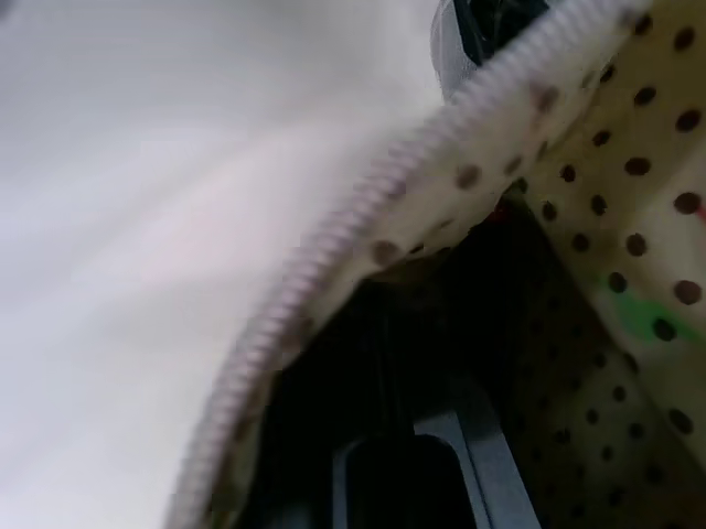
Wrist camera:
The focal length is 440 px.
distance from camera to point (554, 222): 7.7 centimeters
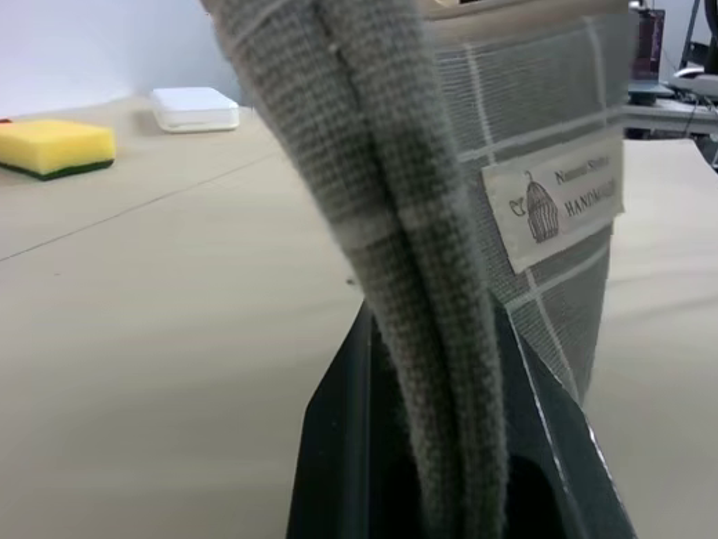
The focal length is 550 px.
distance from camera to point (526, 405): 6.6 centimeters
